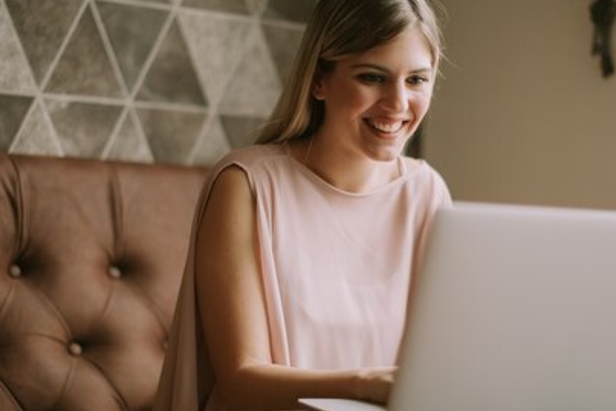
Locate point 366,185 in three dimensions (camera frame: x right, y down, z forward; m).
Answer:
(0.09, -0.03, 1.82)

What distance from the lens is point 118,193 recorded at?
195cm

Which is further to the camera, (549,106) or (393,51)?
(549,106)

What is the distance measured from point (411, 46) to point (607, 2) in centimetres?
67

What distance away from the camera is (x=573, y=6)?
2.32 meters

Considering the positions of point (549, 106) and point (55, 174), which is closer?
point (55, 174)

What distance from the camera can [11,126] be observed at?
2.07 metres

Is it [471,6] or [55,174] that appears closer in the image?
[55,174]

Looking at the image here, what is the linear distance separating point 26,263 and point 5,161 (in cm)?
17

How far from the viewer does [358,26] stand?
1709 millimetres

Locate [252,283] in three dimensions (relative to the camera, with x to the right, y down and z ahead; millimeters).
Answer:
(-76, 108, 1617)

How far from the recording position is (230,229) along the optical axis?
1653 millimetres

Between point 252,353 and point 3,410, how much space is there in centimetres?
48

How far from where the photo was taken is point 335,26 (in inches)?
67.9

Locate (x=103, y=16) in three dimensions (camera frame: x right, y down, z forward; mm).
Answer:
(-377, -349, 2170)

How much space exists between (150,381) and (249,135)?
62cm

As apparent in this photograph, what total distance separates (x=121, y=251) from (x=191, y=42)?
1.71 ft

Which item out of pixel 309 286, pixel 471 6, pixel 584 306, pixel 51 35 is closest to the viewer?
pixel 584 306

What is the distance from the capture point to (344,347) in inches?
66.9

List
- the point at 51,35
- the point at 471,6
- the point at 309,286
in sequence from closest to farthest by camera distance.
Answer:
1. the point at 309,286
2. the point at 51,35
3. the point at 471,6

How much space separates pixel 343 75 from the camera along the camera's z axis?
1.74m

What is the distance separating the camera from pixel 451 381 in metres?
1.00

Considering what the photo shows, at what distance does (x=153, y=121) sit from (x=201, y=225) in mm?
606
